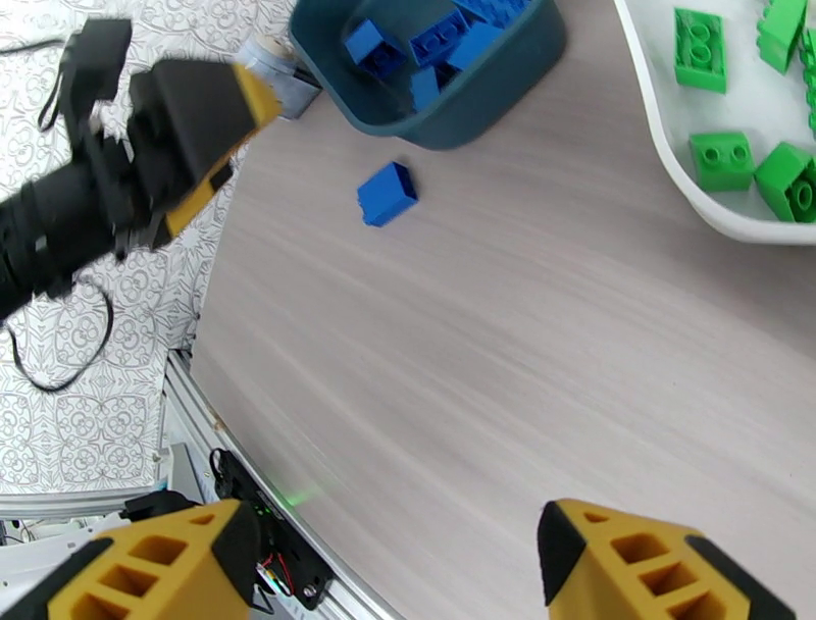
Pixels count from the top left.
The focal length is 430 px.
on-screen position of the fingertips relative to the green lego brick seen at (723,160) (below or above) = below
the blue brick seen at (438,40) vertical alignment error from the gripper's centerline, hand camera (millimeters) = up by 139
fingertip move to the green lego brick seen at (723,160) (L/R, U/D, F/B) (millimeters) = right by 145, up by 81, forward by 105
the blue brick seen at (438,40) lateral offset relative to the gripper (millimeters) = right by 20
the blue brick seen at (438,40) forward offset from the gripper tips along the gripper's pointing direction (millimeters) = 262
